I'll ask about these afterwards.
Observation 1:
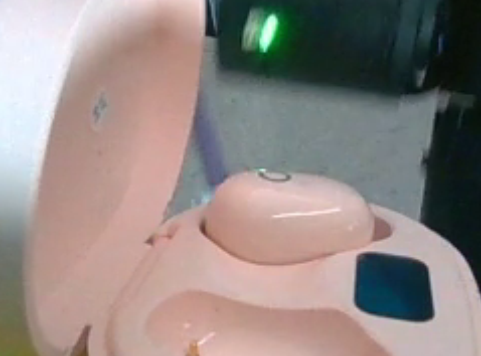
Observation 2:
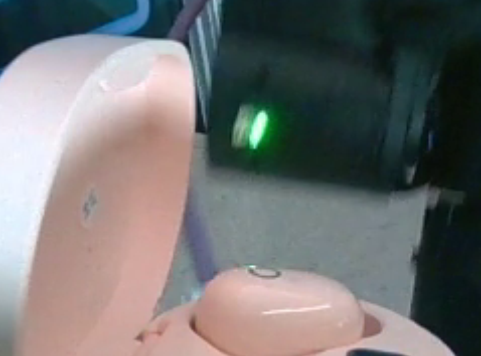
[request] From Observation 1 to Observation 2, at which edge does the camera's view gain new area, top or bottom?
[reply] Top
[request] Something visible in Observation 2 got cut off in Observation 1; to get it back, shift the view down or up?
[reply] Up
